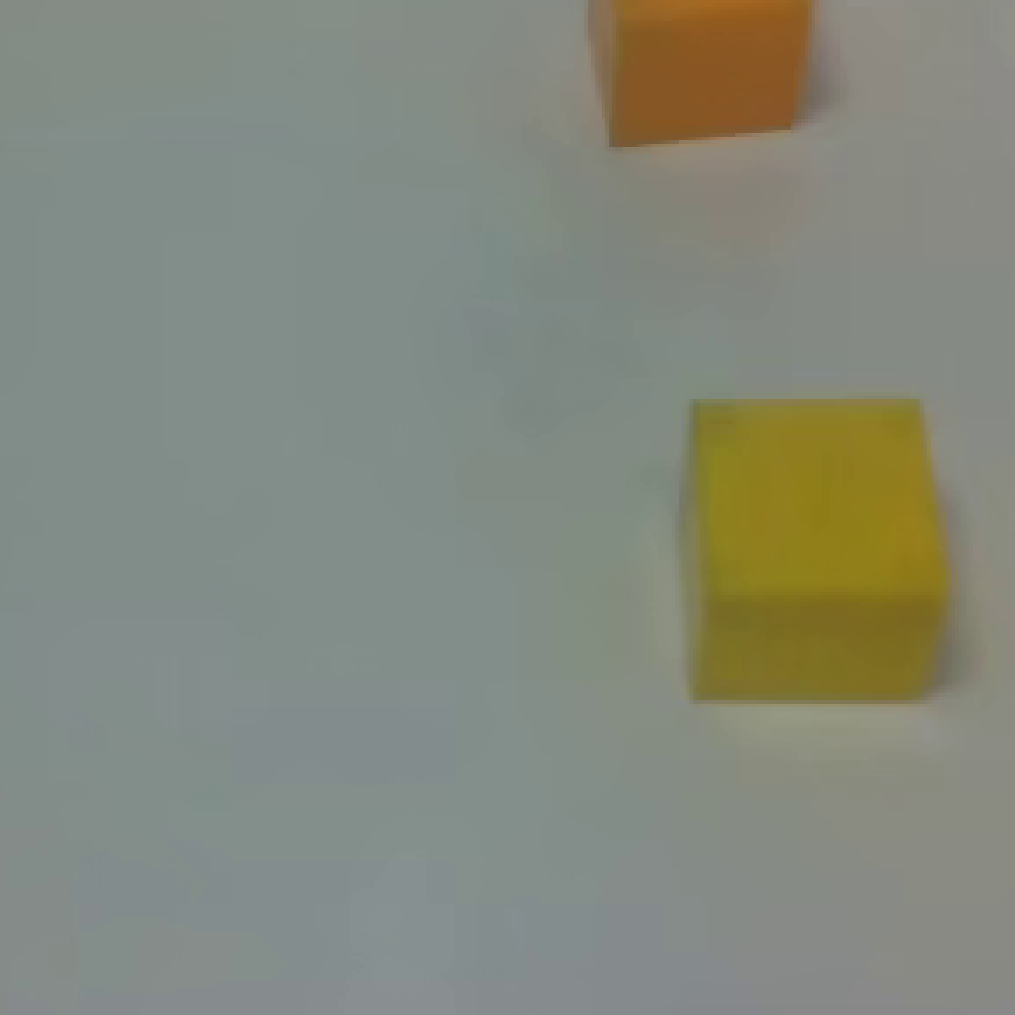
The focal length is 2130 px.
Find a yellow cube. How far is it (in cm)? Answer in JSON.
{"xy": [810, 523], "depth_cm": 34.5}
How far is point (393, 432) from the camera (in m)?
0.406
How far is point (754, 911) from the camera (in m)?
0.343
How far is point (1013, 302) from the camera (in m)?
0.414
